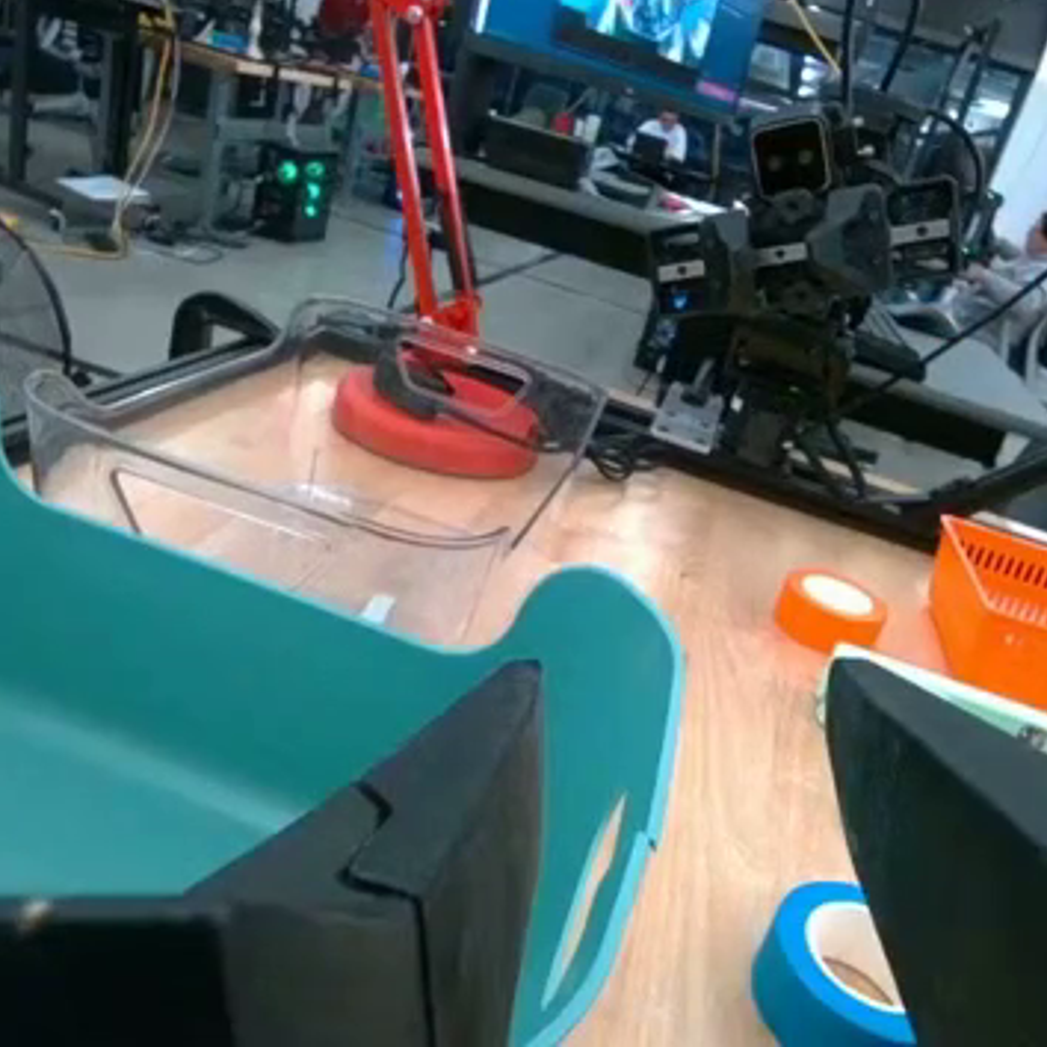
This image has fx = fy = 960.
0.09 meters wide hole, the orange tape near x=832, y=613 pass or not
A) Yes B) No
-> A) Yes
Can you tell how far the orange tape near x=832, y=613 is from the camera?
A) 0.140 meters B) 0.530 meters C) 1.030 meters D) 0.272 meters
-> B) 0.530 meters
